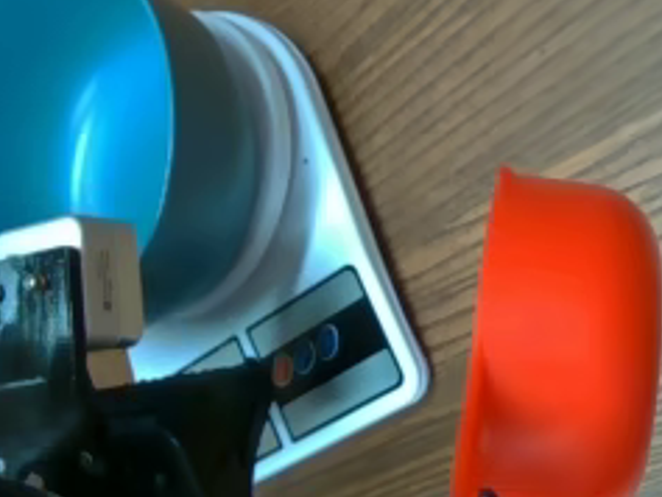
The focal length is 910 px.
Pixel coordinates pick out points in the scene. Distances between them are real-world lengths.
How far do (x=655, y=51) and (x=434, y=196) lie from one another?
4.33 inches

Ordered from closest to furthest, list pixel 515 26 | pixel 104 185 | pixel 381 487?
pixel 515 26 → pixel 381 487 → pixel 104 185

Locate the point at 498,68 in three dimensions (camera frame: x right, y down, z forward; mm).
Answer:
(70, -74, 371)

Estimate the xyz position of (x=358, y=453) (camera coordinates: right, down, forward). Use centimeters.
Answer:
(1.4, 9.0, 40.1)

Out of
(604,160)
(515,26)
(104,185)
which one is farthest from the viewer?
(104,185)

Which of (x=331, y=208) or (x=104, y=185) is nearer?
(x=331, y=208)

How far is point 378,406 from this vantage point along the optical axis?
1.242 ft

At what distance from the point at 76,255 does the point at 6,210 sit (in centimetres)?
18.3

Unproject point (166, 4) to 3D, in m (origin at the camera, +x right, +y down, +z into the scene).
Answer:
(-0.060, -0.092, 0.361)

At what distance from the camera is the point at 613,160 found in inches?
13.16

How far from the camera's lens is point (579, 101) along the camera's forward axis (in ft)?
1.134

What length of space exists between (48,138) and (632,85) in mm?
279

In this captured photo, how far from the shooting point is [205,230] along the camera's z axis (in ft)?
1.208

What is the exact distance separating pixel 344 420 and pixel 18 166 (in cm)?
20.1

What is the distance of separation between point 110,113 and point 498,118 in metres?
0.193

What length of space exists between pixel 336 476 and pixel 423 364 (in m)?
0.074

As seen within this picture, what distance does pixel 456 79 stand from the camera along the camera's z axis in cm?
38.4

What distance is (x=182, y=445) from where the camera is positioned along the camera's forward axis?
0.283m

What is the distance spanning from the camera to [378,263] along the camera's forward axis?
383mm

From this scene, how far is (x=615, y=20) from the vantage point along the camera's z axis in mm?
339

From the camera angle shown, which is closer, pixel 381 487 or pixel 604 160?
pixel 604 160

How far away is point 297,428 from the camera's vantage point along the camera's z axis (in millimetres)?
404
